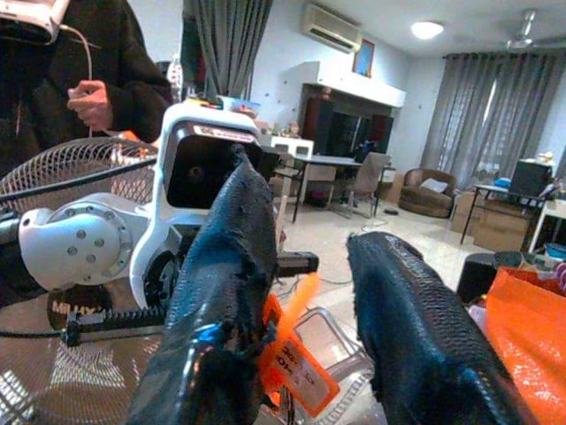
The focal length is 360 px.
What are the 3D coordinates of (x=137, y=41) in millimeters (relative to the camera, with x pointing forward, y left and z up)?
(907, 368, 431)

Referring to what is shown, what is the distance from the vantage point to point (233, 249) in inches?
2.67

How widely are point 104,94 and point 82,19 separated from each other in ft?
0.658

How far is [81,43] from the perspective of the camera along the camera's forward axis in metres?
0.848

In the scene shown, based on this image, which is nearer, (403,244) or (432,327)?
(432,327)

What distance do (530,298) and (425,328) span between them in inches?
14.35

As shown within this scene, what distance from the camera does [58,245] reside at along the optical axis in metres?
0.226

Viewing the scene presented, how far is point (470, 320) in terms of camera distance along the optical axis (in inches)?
2.50

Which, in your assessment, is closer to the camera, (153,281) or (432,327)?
(432,327)

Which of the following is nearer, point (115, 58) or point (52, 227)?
point (52, 227)

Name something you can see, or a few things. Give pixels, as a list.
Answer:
- ceiling lamp (425, 29)

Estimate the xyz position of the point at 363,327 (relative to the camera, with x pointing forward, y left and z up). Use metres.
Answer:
(0.079, -0.019, -0.027)

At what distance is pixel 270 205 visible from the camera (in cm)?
9.1

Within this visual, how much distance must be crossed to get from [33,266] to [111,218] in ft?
0.197

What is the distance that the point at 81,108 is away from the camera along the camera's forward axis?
803 mm

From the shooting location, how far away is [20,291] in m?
0.239

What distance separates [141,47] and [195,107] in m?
0.883

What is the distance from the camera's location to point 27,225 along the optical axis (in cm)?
23.6
